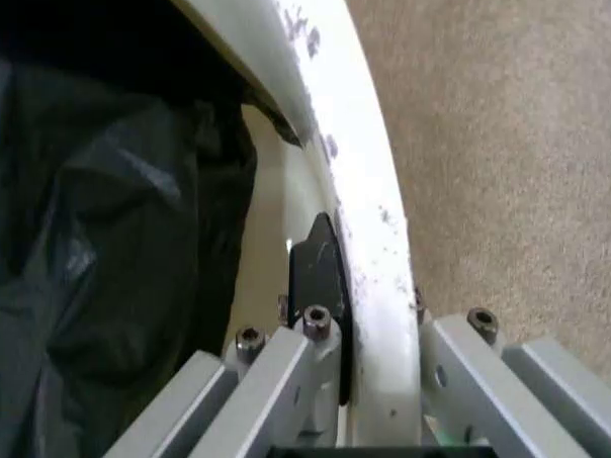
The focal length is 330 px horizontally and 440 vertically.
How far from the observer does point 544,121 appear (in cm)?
35.3

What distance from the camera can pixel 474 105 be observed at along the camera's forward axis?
0.360m

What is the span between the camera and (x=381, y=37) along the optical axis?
0.368 m

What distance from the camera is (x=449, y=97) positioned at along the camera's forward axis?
36.3 cm

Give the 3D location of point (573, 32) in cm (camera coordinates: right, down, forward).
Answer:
(27.9, -15.3, 34.4)

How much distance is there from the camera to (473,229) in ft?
1.206

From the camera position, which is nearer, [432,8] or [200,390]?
[200,390]

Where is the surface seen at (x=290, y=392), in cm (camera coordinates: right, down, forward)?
(-0.3, 2.6, 7.0)

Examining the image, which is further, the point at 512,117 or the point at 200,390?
the point at 512,117

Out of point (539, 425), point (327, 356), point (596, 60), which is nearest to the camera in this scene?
point (539, 425)

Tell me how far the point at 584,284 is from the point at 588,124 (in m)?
0.128

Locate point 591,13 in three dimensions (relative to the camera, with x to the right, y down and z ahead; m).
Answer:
(0.294, -0.166, 0.341)

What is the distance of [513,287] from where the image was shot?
1.201 ft

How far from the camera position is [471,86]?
360 mm

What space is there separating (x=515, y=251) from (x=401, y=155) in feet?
0.486

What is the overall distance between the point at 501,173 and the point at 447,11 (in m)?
0.145

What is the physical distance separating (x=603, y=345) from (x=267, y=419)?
45.0 centimetres

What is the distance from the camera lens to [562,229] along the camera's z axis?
0.358 metres

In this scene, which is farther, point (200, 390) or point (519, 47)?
point (519, 47)

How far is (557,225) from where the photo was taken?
14.10 inches

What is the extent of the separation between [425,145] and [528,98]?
0.112m

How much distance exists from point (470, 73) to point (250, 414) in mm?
386

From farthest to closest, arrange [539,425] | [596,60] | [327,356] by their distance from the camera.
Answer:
[596,60], [327,356], [539,425]
